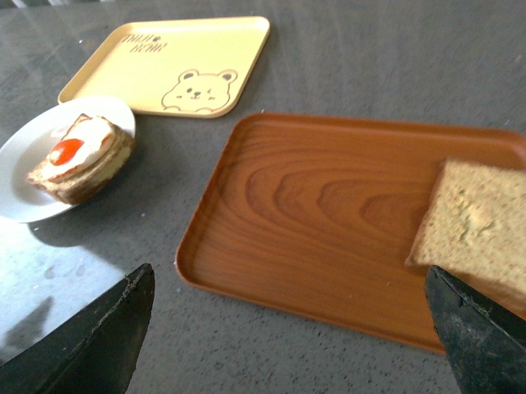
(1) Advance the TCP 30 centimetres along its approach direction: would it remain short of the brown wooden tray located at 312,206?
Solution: Nope.
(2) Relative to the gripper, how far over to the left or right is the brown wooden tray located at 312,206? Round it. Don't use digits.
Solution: Right: four centimetres.
